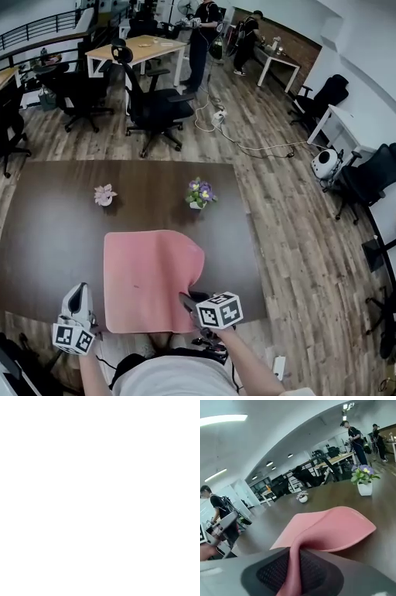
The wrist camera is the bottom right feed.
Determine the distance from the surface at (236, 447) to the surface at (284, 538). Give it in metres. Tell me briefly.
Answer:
~5.00m
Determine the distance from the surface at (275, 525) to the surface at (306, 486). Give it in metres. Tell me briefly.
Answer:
~1.76m
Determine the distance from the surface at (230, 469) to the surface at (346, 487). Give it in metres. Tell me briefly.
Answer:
~6.19m
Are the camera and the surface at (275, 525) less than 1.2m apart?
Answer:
Yes.
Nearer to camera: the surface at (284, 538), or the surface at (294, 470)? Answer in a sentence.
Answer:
Pretty sure it's the surface at (284, 538).
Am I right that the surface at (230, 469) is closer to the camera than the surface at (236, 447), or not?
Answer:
No.
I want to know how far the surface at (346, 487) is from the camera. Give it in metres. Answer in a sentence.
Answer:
It's about 0.50m away.
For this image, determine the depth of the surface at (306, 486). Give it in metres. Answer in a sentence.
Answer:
The camera is 2.16m from the surface at (306, 486).
